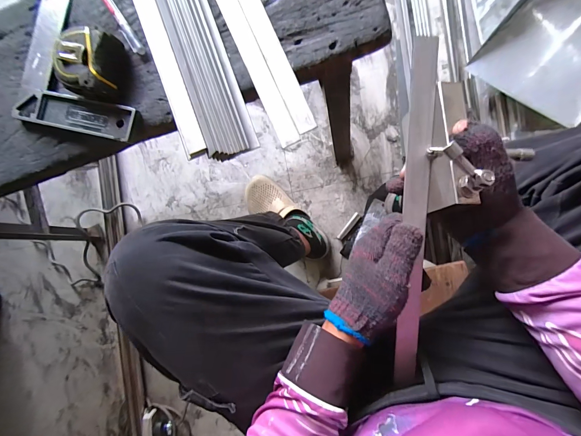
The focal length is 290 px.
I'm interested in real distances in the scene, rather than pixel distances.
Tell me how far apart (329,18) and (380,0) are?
0.06m

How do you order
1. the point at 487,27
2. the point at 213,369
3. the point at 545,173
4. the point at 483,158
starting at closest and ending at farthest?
the point at 483,158, the point at 213,369, the point at 545,173, the point at 487,27

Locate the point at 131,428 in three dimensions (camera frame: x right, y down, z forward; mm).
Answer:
(-444, 585, 818)

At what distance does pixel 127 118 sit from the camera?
0.38 metres

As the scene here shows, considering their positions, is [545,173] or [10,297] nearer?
[545,173]

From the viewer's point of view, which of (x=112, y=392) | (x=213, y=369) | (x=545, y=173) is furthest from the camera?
(x=112, y=392)

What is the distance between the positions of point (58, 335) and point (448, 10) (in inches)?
53.78

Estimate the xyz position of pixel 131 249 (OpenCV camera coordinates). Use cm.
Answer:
(-16.2, 3.3, 29.8)

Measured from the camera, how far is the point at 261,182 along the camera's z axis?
72.0cm

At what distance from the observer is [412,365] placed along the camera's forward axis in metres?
0.32

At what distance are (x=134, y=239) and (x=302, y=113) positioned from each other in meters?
0.24

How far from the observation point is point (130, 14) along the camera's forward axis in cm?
38.7

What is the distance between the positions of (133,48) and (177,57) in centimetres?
7.0

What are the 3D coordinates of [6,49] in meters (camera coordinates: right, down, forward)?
(-0.405, -0.241, 0.415)

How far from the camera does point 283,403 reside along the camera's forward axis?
287 mm

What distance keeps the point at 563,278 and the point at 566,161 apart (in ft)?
0.52

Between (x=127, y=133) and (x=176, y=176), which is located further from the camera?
(x=176, y=176)

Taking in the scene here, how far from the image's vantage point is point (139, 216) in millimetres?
817

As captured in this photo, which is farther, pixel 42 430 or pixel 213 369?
pixel 42 430

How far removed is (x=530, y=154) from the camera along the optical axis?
28.6cm

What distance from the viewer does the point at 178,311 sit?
0.29 m

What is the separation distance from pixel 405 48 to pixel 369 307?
27.24 inches

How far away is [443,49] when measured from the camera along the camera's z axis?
0.68 m
